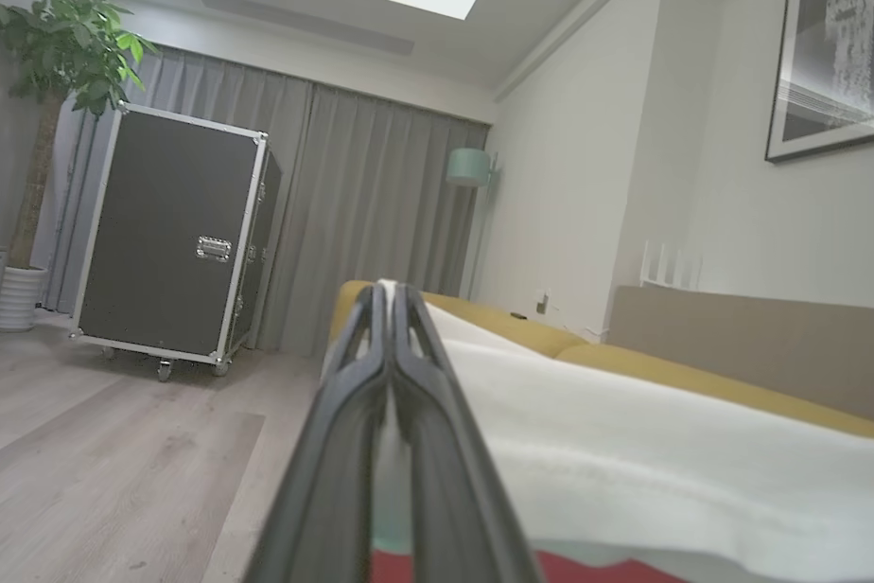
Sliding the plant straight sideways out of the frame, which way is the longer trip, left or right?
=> Right
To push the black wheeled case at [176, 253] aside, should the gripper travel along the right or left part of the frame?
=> Left
